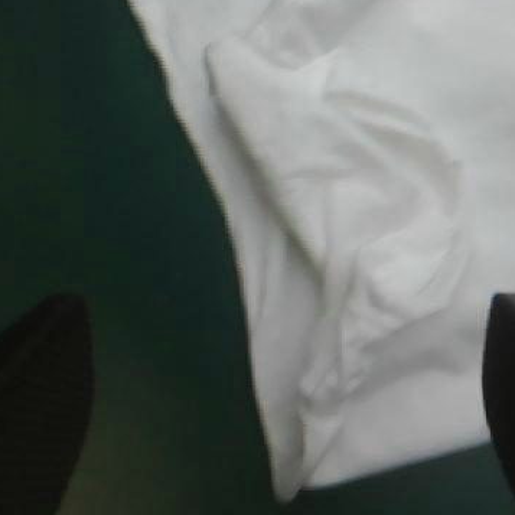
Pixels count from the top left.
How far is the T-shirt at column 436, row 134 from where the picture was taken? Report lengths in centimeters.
The depth is 31.1 cm.

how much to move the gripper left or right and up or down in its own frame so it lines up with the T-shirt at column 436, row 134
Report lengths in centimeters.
Move 6.6 cm right and 3.0 cm down.

